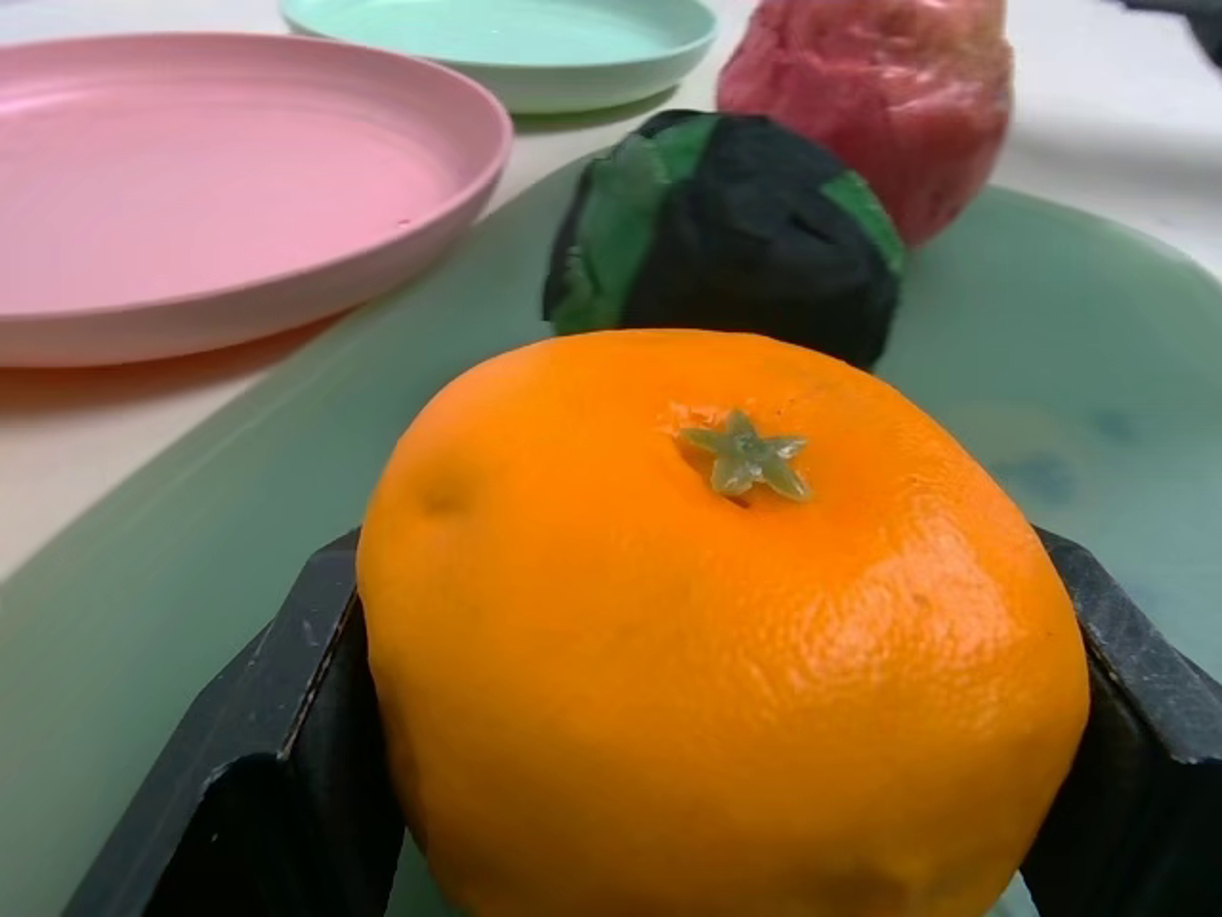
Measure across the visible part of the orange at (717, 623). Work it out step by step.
Actual size ~ 6.1 cm
Edges: (367, 623), (1075, 623)
Size in pixels = 1075 - 367 = 708 px
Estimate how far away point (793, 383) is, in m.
0.078
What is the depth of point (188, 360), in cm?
16.3
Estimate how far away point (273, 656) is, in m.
0.067
